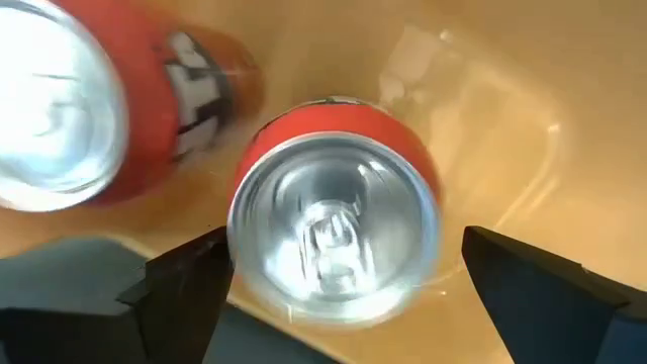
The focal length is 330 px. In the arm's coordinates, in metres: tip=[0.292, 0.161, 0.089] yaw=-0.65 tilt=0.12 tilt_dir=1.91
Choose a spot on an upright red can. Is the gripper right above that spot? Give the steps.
Upright red can: pixel (334, 233)
Where the gripper would land: (355, 242)
Gap right in the image ≈ -0.006 m
Gap up in the image ≈ 0.014 m
Image right, in the arm's axes = (cos(yaw), sin(yaw)) = (cos(-0.65), sin(-0.65)) = (0.796, -0.605)
Image up, in the arm's axes = (-sin(yaw), cos(yaw)) = (0.605, 0.796)
Move = gap right × image right + gap up × image up = -0.006 × (0.796, -0.605) + 0.014 × (0.605, 0.796) = (0.004, 0.015) m
New position = tip + move = (0.292, 0.161) + (0.004, 0.015) = (0.296, 0.176) m
Length of the move = √(0.004² + 0.015²) = 0.016 m
Lined up (within 0.02 m)? 0.016 < 0.02, so yes
